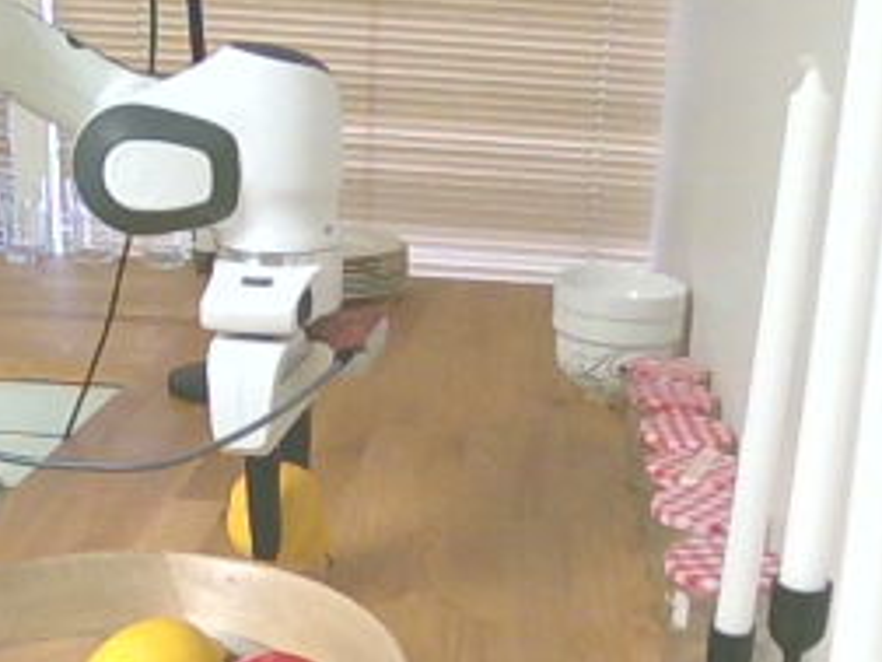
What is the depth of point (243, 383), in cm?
88.0
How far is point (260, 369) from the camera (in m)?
0.878
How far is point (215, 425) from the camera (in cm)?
88.9
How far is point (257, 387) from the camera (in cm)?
87.9
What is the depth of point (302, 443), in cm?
102.4
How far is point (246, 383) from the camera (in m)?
0.880
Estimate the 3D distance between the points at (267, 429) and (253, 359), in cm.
4.6
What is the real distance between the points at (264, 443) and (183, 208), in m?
0.159
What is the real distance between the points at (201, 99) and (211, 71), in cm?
2.0
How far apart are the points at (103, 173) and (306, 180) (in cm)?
12.9
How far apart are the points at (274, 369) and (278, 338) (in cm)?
2.3
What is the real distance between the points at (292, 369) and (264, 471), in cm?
7.3
